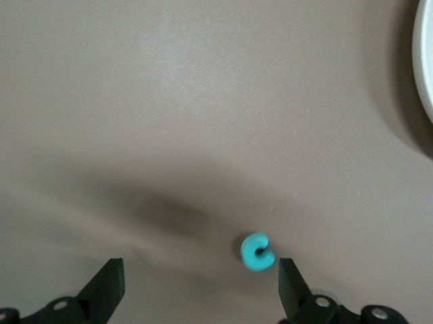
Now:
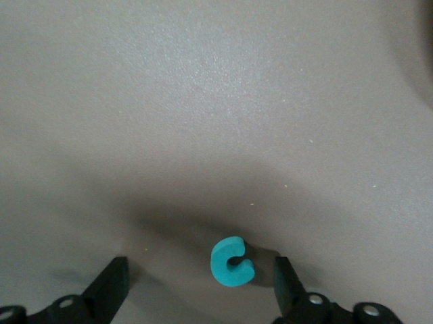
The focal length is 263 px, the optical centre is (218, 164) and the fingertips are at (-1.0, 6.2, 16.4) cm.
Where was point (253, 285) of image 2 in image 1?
[271, 268]
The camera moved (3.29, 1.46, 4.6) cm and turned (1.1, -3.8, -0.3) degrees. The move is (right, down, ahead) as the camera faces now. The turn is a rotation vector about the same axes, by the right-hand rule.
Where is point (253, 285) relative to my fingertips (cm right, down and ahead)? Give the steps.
In image 1: (271, 268)
Lens distortion: small
With the camera's turn undone = (271, 268) rotated by (-1.1, 3.8, 0.3) degrees = (289, 276)
Disparity in x = 289 - 253 = 36 px
Pixels from centre = 289 - 218 = 71 px
Depth = (focal length · move right - pixels from centre · move ahead) / disparity = (263 · 3.29 - 71 · 4.6) / 36 = (865.27 - 326.6) / 36 = 538.67 / 36 = 15.0 cm
Right of the camera = (x - centre x) · depth / focal length = (253 - 218) · 15.0 / 263 = 2.0 cm
Down from the camera = (y - centre y) · depth / focal length = (285 - 164) · 15.0 / 263 = 6.9 cm
Offset = (right, down, depth) - fingertips = (2.0, 6.9, 15.0) - (-1.0, 6.2, 16.4) = (3.0, 0.7, -1.4) cm
Would closing now pinch that exact spot? maybe
